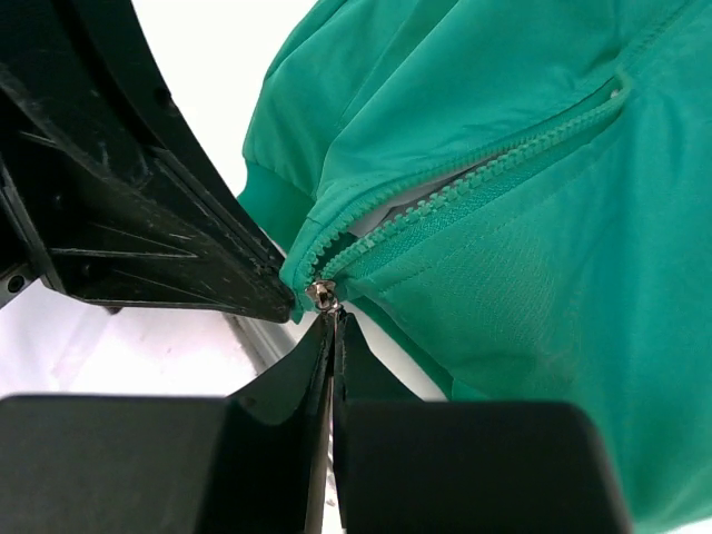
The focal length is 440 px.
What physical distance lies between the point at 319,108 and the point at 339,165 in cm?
6.0

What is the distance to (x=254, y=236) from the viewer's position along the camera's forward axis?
15.0cm

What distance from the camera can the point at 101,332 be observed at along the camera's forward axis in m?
0.46

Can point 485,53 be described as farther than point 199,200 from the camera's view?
Yes

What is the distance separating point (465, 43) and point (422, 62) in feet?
0.07

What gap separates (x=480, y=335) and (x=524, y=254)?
0.04 meters

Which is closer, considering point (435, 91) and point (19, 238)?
point (19, 238)

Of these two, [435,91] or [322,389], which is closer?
[322,389]

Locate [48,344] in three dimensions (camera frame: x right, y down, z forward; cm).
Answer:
(-37.4, 8.6, 52.3)

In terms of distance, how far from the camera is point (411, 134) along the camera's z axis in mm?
198

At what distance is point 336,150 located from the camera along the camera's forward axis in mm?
207

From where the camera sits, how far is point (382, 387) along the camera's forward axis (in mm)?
84

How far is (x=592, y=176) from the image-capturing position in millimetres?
181

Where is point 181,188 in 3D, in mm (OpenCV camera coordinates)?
(-54, -27, 135)

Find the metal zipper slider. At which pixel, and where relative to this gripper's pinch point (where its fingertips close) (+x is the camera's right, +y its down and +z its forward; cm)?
(320, 294), offset (-0.5, -1.0, -0.5)

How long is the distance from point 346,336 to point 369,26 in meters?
0.18

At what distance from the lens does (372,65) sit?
228 millimetres

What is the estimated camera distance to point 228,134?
375mm
